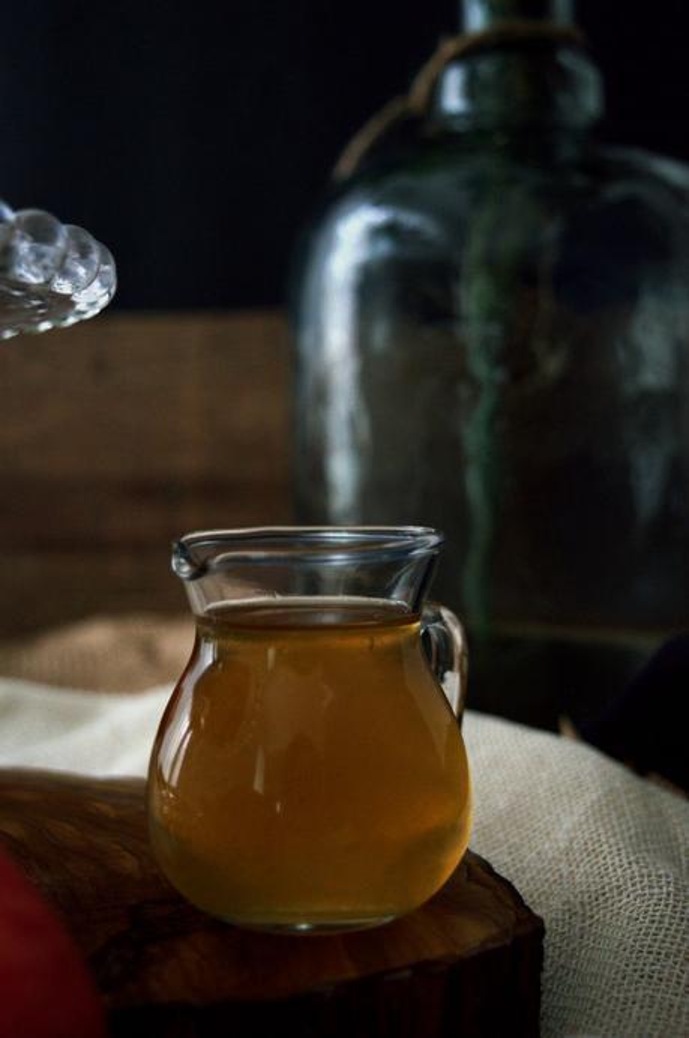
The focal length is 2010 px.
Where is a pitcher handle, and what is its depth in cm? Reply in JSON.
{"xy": [446, 652], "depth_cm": 49.2}
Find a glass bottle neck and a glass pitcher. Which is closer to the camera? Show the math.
Glass bottle neck: at (520, 90), depth ≈ 74.2 cm
Glass pitcher: at (311, 729), depth ≈ 44.4 cm
Comparison: 44.4 < 74.2
Closer to the camera: glass pitcher
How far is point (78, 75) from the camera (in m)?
1.033
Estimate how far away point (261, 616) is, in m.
0.459
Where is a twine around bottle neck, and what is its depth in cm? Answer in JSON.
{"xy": [433, 74], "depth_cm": 76.8}
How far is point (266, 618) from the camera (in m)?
0.458
